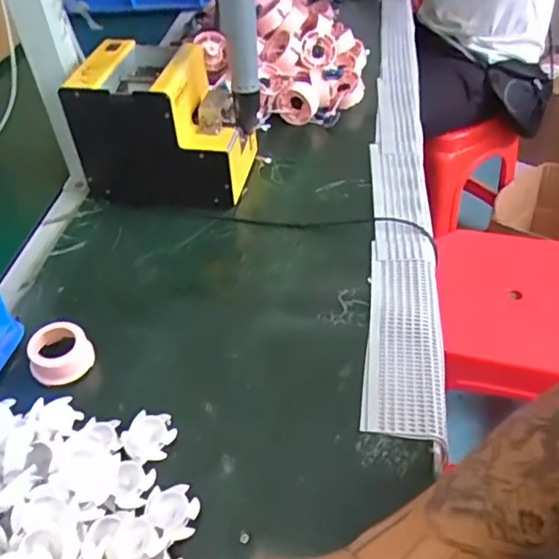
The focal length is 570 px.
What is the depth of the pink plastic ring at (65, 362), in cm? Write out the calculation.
Edge pixels: (26, 353), (95, 353)
Real size ≈ 6.3 cm
Size in pixels = 95 − 26 = 69 px
Depth = focal length × real size / size in pixels = 570 × 6.3 / 69 = 52.0 cm
